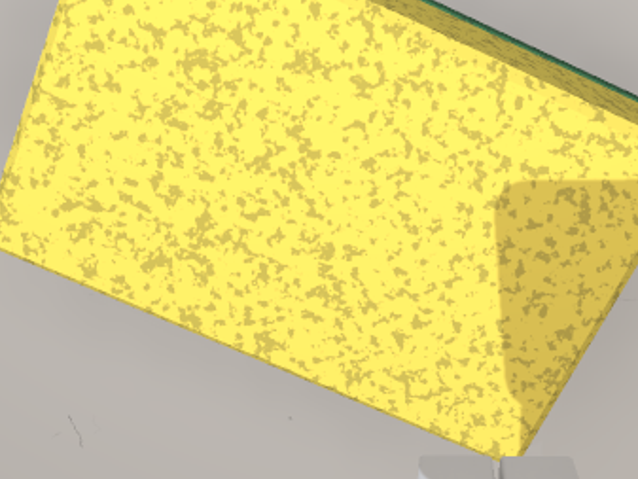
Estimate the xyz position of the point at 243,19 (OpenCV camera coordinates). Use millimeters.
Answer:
(-13, -38, 172)

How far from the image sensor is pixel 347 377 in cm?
19.7

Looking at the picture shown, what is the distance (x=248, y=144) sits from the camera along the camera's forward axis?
18.1cm

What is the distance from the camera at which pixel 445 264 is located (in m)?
0.185

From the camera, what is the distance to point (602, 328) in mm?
219

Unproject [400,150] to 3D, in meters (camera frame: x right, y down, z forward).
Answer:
(0.015, -0.016, 0.177)

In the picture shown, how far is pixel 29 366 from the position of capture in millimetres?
244

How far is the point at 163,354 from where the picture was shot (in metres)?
0.238

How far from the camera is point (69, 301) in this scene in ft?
0.773

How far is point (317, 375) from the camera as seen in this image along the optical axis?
0.650ft
